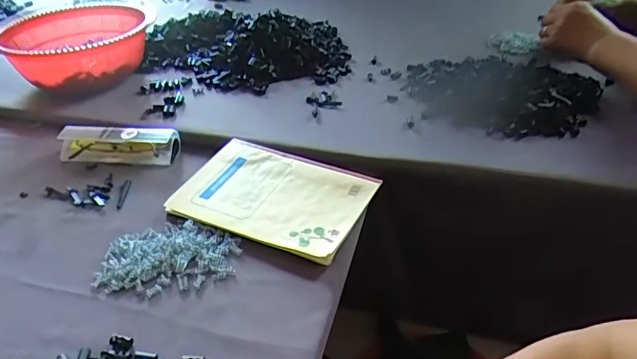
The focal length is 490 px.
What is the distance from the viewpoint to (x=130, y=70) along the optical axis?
84.9 centimetres

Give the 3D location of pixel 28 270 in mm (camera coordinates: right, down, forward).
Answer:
(-297, 93, 505)

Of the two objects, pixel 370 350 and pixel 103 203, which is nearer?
pixel 103 203

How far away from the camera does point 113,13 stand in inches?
35.29

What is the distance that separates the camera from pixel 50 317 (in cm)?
45.3

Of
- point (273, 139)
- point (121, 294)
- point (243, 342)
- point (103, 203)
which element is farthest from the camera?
point (273, 139)

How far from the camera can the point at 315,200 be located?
55.6cm

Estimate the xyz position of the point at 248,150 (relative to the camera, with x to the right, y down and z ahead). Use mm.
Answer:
(-90, -38, 639)

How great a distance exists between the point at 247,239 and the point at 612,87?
61.5 centimetres

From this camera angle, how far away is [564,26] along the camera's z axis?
30.75 inches

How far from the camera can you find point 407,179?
0.590 meters

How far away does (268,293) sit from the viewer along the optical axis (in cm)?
46.6

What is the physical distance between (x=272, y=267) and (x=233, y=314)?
0.064m

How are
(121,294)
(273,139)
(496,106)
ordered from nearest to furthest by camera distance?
(121,294)
(496,106)
(273,139)

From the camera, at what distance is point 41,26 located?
0.867 m

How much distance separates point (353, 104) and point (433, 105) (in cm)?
11.6

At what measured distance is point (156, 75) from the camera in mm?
855

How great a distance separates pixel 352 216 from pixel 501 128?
0.264m

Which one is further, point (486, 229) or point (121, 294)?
point (486, 229)

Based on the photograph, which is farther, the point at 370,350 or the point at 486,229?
the point at 370,350

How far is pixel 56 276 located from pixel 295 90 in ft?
1.438

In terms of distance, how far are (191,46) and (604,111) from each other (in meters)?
0.688

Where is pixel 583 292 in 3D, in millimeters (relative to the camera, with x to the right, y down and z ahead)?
(382, 163, 711)
